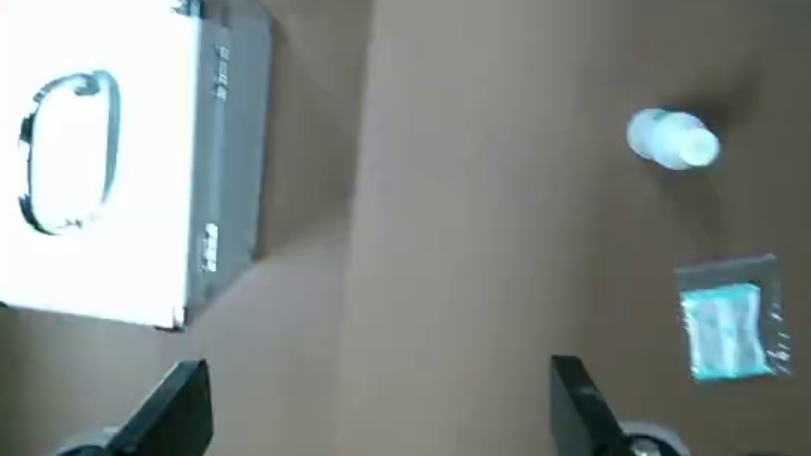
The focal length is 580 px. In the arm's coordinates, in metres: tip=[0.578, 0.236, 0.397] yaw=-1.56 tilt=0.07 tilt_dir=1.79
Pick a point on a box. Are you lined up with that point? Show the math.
Box: pixel (124, 84)
Where the gripper would land: (438, 164)
Error right in the image ~ -0.209 m
Error up in the image ~ 0.076 m
Image right, in the arm's axes = (cos(yaw), sin(yaw)) = (cos(-1.56), sin(-1.56)) = (0.011, -1.000)
Image up, in the arm's axes = (-sin(yaw), cos(yaw)) = (1.000, 0.011)
Move = error right * image right + error up * image up = -0.209 * (0.011, -1.000) + 0.076 * (1.000, 0.011) = (0.074, 0.210) m
Target = tip + move = (0.578, 0.236) + (0.074, 0.210) = (0.652, 0.446) m
Distance to move = sqrt(0.074**2 + 0.210**2) = 0.223 m
Lined up (within 0.02 m)? 0.223 >= 0.02, so no
